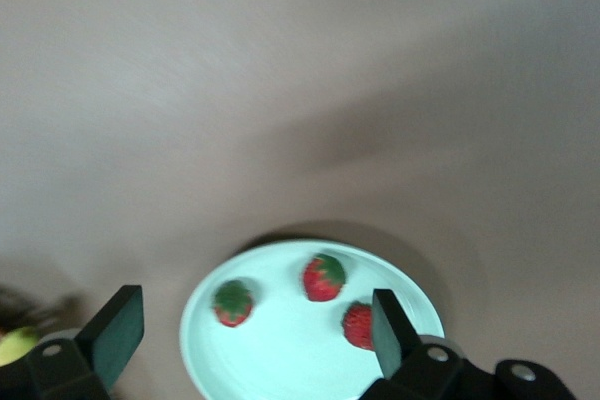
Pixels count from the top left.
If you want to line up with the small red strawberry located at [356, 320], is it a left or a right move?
Right
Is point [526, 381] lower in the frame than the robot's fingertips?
Yes
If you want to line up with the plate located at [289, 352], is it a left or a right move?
Right
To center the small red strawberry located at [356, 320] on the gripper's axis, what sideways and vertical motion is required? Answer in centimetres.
6.4 centimetres right, 6.2 centimetres down
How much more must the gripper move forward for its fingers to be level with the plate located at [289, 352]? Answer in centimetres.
Approximately 15.1 centimetres
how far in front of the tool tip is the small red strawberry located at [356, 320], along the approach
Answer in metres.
Approximately 0.113 metres
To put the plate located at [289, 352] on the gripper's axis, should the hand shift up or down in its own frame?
Down
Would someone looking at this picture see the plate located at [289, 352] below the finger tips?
Yes
